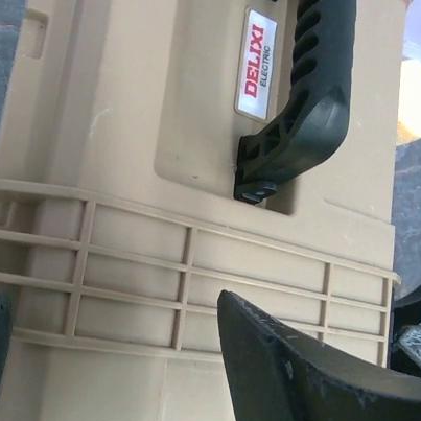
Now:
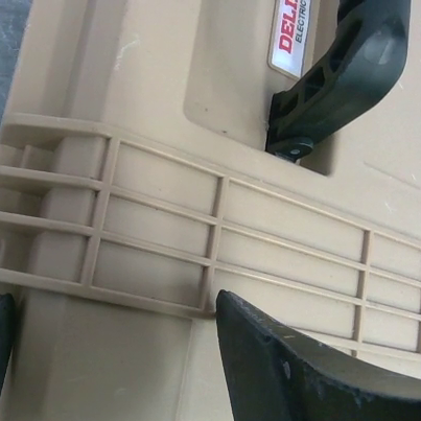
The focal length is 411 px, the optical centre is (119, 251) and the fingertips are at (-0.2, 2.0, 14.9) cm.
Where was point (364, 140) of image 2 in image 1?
[324, 179]
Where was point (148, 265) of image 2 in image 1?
[125, 314]
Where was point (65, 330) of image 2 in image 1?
[51, 376]
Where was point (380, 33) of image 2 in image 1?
[324, 103]
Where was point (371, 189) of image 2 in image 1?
[330, 225]
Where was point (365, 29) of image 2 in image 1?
[311, 98]
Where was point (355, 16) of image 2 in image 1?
[303, 85]
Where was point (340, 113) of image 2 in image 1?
[297, 164]
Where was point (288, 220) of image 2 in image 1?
[254, 261]
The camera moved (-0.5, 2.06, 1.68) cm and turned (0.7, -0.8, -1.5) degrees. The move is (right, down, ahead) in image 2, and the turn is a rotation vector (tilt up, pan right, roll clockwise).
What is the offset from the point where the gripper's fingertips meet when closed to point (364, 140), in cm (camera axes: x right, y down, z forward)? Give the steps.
Match in image 1: (324, 179)
Lens distortion: small
With the camera's turn undone = (324, 179) rotated by (-0.7, 0.8, 1.5) degrees = (333, 189)
Shift in y = 189 - 140 = 49 px
Pixels from centre = 189 - 251 = -62 px
Depth = (focal length · move down - pixels from centre · move ahead) / shift = (411 · 2.06 - (-62) · 1.68) / 49 = (846.66 - (-104.16)) / 49 = 950.82 / 49 = 19.4 cm
Right of the camera = (x - centre x) · depth / focal length = (364 - 119) · 19.4 / 411 = 11.6 cm
Down from the camera = (y - centre y) · depth / focal length = (140 - 251) · 19.4 / 411 = -5.2 cm
Offset = (right, down, depth) - fingertips = (11.6, -5.2, 19.4) - (-0.2, 2.0, 14.9) = (11.8, -7.2, 4.5) cm
Between the fingers? no
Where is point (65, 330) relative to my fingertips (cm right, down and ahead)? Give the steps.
Match in image 1: (51, 376)
Lens distortion: small
With the camera's turn undone = (51, 376) rotated by (-0.7, 0.8, 1.5) degrees = (53, 379)
Shift in y = 379 - 330 = 49 px
Pixels from centre = 379 - 251 = 128 px
Depth = (focal length · move down - pixels from centre · move ahead) / shift = (411 · 2.06 - 128 · 1.68) / 49 = (846.66 - 215.04) / 49 = 631.62 / 49 = 12.9 cm
Right of the camera = (x - centre x) · depth / focal length = (65 - 119) · 12.9 / 411 = -1.7 cm
Down from the camera = (y - centre y) · depth / focal length = (330 - 251) · 12.9 / 411 = 2.5 cm
Offset = (right, down, depth) - fingertips = (-1.7, 2.5, 12.9) - (-0.2, 2.0, 14.9) = (-1.5, 0.5, -2.0) cm
Between the fingers? maybe
